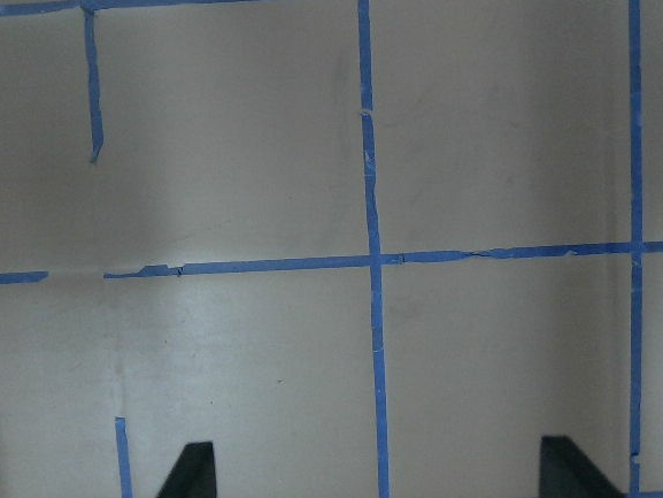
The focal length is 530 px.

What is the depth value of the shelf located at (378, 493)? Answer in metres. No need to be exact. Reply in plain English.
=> Looks like 0.51 m.
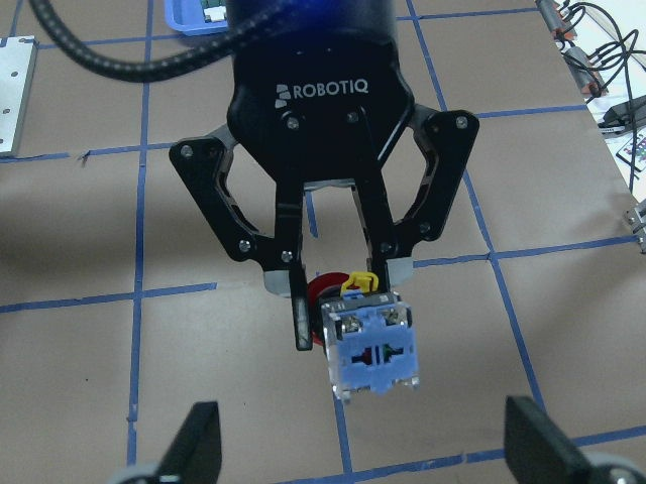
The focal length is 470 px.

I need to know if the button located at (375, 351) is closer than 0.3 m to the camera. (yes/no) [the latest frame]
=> Yes.
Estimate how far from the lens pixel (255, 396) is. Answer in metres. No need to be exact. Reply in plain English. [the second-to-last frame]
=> It's 0.50 m away.
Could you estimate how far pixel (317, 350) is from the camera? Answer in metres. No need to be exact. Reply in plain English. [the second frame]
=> Somewhere near 0.58 m.
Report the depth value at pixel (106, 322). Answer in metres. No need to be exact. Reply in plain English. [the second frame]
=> Roughly 0.59 m.
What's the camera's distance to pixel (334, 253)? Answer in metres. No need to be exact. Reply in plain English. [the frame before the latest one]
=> Maybe 0.49 m.
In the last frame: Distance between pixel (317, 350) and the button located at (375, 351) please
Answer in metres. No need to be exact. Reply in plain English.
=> About 0.42 m apart.
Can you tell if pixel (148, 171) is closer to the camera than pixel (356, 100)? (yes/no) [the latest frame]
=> No.
